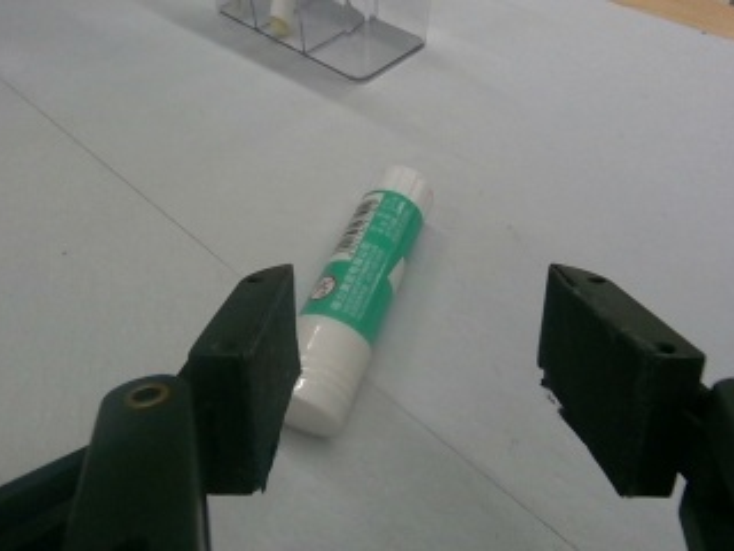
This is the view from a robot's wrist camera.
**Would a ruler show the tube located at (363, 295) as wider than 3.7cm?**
no

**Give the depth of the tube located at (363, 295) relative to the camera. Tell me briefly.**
I'd say 15.1cm.

